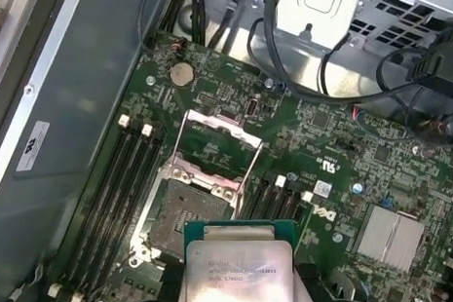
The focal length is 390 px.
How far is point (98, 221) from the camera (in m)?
0.320
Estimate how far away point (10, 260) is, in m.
0.254
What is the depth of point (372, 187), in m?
0.322
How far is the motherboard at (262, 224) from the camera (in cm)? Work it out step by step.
Real size ~ 30.9 cm
Opposite edges: (97, 158), (448, 299)
Size in pixels = sqrt((448 - 97)**2 + (299 - 158)**2) = 378 px
Distance from the camera = focal length * real size / size in pixels = 390 * 30.9 / 378 = 31.9 cm
